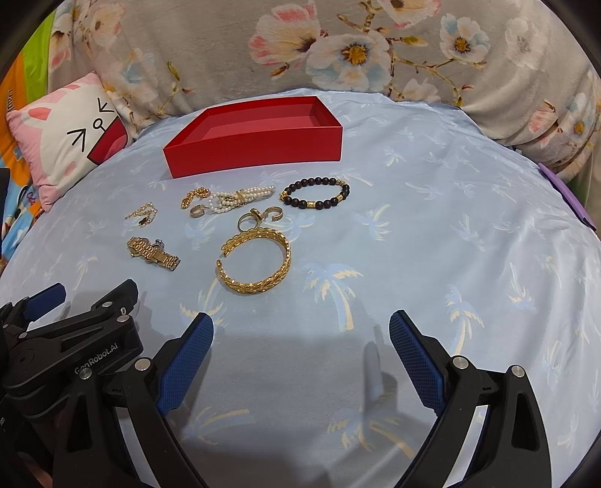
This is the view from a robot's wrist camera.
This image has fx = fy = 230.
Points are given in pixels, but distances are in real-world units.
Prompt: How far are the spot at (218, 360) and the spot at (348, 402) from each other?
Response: Best guess: 7.8 centimetres.

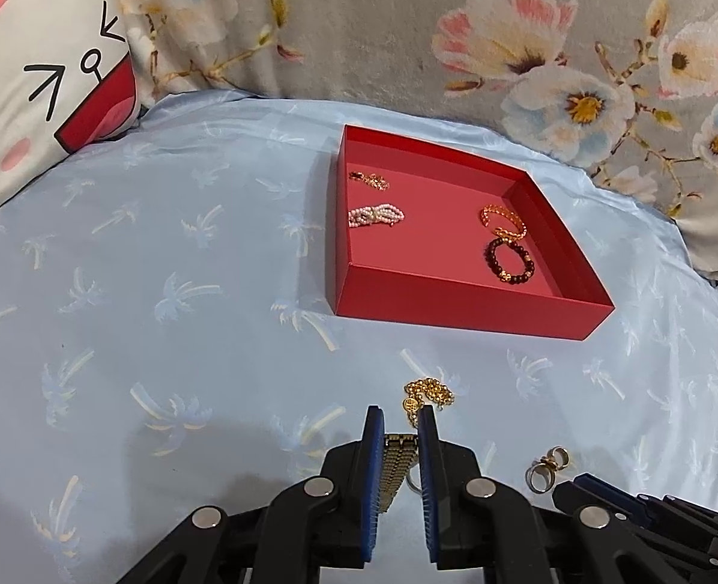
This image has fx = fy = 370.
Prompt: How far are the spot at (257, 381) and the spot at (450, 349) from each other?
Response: Best guess: 13.8 centimetres.

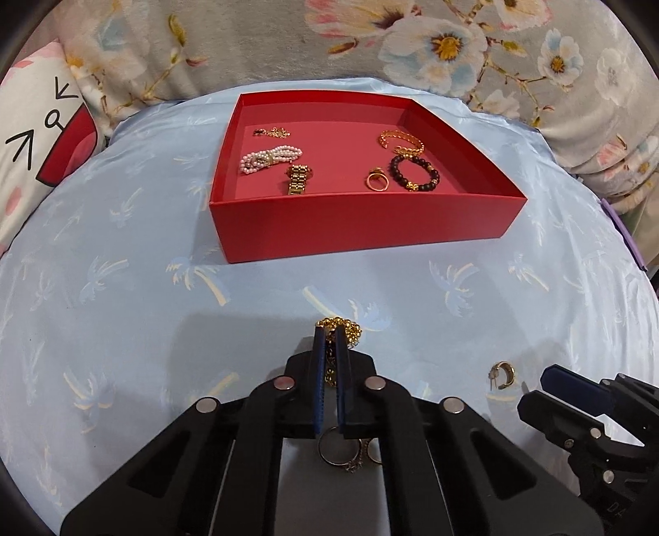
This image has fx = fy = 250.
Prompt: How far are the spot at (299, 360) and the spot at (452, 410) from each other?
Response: Best guess: 6.1 centimetres.

